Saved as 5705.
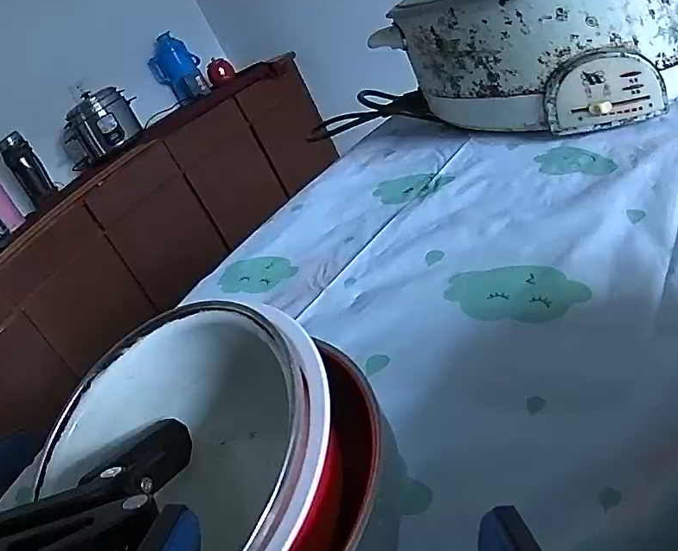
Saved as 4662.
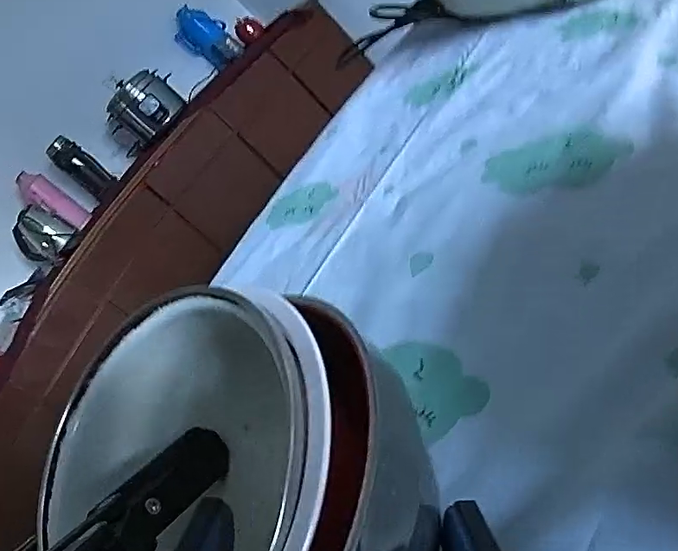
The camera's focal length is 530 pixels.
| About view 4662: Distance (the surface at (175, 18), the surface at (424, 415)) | 2.60 m |
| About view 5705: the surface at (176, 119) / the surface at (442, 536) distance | 2.11 m |
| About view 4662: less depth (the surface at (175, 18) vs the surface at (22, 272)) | the surface at (22, 272) |
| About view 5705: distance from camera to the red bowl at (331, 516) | 0.11 m |
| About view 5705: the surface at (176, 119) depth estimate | 2.01 m |
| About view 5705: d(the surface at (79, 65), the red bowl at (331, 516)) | 2.42 m |
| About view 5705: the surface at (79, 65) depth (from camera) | 2.01 m |
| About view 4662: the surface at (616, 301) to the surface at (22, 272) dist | 2.12 m |
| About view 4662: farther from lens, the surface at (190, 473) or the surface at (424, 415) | the surface at (424, 415) |
